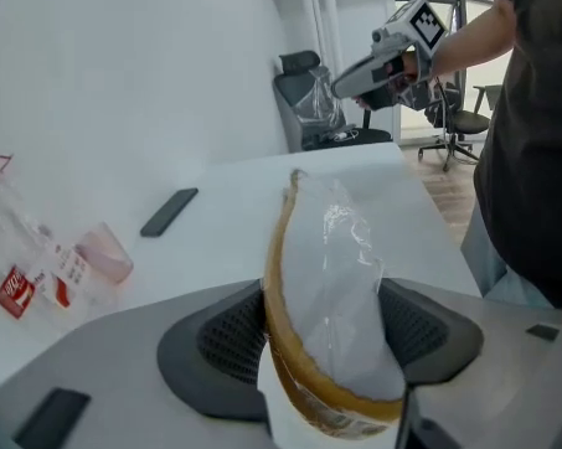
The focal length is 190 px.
Prompt: how far away is the spot at pixel [374, 165] from the camera in this shot
A rough figure will do.
Response: 0.36m.

Prompt: Could you estimate how far the spot at pixel [273, 44] is from the camera? A rough figure will do.
Response: 1.12m.

Prompt: Please estimate how far the spot at pixel [272, 135] lies from the spot at pixel [165, 153]. A rough figure will do.
Response: 0.88m.

Prompt: From this vantage point, how far off is the spot at pixel [383, 113]? A rough figure will do.
Response: 1.64m.

Prompt: How far apart are the spot at pixel [413, 98] and the spot at pixel [364, 75] in real space, point to point? A rough figure will do.
Response: 0.10m.

Prompt: For this image, determine the depth of the spot at pixel [165, 153]. A rough figure will do.
Response: 0.47m.

